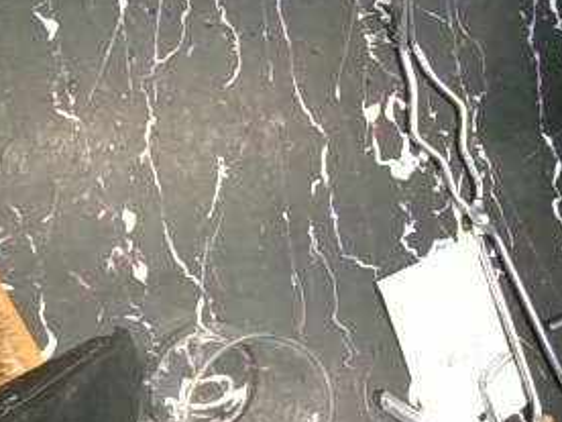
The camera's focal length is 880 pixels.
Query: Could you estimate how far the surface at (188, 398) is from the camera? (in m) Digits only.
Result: 0.385
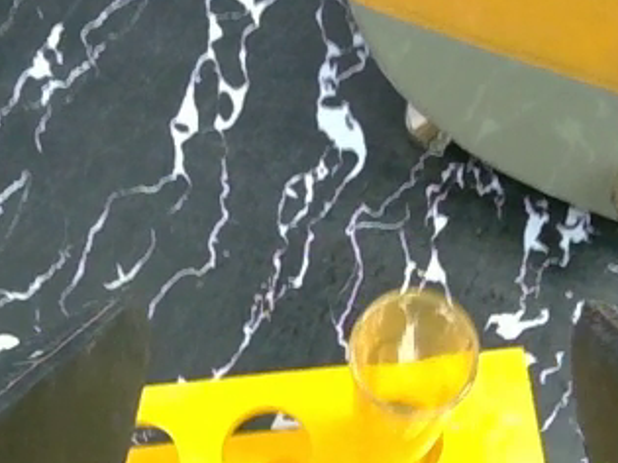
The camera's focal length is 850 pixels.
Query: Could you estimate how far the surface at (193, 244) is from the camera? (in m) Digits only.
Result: 0.326
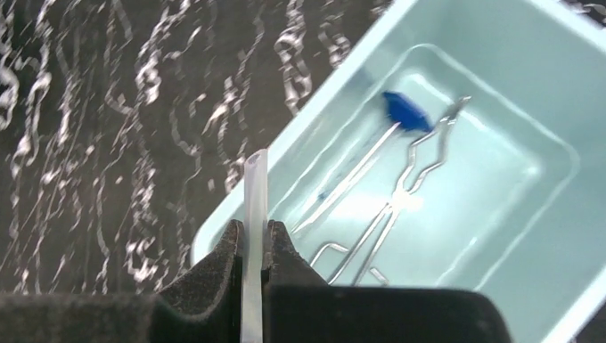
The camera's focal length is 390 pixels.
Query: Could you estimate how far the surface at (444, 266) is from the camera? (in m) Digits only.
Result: 0.380
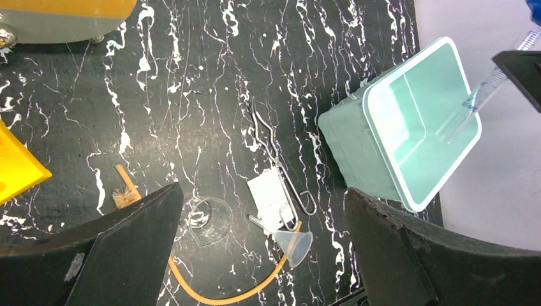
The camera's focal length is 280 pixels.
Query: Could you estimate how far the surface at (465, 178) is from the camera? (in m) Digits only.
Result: 0.690
